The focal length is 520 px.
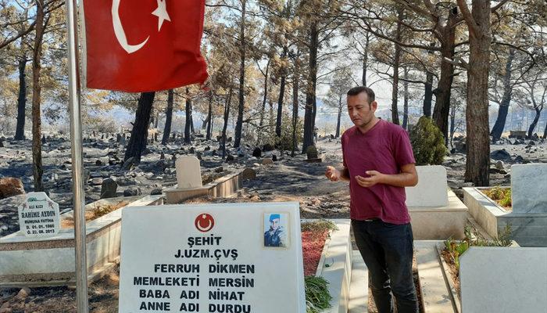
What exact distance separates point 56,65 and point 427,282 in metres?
30.1

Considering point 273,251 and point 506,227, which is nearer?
point 273,251

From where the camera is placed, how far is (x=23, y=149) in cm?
2919

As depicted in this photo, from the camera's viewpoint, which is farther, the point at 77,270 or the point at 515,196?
the point at 515,196

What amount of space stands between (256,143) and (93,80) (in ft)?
95.6

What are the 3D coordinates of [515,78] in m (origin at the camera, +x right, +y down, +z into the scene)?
(18.65, -5.99, 40.16)

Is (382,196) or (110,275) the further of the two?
(110,275)

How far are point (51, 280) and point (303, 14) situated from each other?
11.7 metres

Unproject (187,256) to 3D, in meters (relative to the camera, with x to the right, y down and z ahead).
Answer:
(-0.49, 0.57, 3.00)

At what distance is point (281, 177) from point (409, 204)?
31.5ft

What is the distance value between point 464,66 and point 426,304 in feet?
29.2

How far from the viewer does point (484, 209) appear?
8297 millimetres

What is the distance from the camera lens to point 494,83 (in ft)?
141

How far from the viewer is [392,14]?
781 inches

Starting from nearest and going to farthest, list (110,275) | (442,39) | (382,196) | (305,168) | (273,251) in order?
(273,251), (382,196), (110,275), (442,39), (305,168)

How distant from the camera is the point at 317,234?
6770 mm

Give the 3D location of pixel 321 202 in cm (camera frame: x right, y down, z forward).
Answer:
(112, 106, 1212)

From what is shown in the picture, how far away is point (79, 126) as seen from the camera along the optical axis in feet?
10.2

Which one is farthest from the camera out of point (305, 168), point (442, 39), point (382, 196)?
point (305, 168)

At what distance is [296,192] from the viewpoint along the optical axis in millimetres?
14242

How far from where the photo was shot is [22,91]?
127 ft

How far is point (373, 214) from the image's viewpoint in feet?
11.5

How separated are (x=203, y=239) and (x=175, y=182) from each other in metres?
13.6
